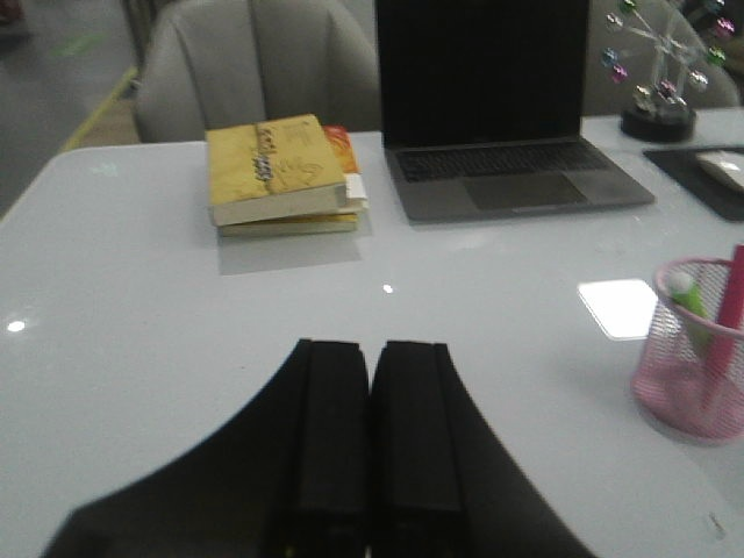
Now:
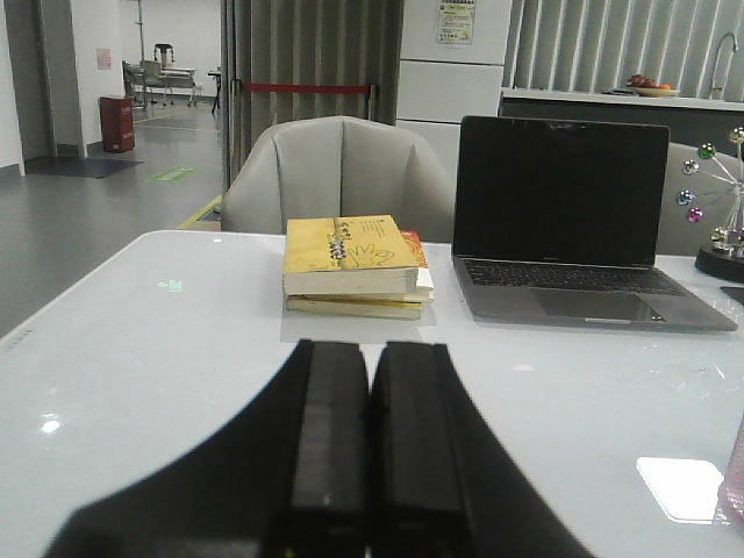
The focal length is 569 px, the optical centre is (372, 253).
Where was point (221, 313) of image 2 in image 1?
[152, 249]
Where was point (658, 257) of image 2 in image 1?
[585, 122]
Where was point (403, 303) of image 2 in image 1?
[338, 216]
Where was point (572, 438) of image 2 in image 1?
[502, 343]
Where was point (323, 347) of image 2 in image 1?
on the gripper
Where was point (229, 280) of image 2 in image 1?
[155, 207]
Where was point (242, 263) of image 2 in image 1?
[166, 183]
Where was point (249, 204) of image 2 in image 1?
[161, 103]
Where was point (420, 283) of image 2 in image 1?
[352, 194]
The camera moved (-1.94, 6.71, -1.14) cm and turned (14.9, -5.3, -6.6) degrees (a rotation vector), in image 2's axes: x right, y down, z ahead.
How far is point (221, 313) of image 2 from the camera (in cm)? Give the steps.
Same point in image 1: (152, 249)
Lens distortion: small
Without the rotation = (152, 249) rotated by (-14.9, 5.3, 6.6) degrees = (199, 375)
Parallax in y = 375 − 313 = 62 px
Pixels from centre = 375 − 253 = 122 px
Depth = (focal length × move down − pixels from centre × move ahead) ÷ parallax = (569 × 6.71 − 122 × (-1.14)) ÷ 62 = (3817.99 − (-139.08)) ÷ 62 = 3957.07 ÷ 62 = 63.8 cm
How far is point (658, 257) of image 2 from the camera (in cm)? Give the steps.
Same point in image 1: (585, 122)
Lens distortion: small
Without the rotation = (585, 122) rotated by (-14.9, 5.3, 6.6) degrees = (648, 299)
Parallax in y = 299 − 257 = 42 px
Pixels from centre = 299 − 253 = 46 px
Depth = (focal length × move down − pixels from centre × move ahead) ÷ parallax = (569 × 6.71 − 46 × (-1.14)) ÷ 42 = (3817.99 − (-52.44)) ÷ 42 = 3870.43 ÷ 42 = 92.2 cm
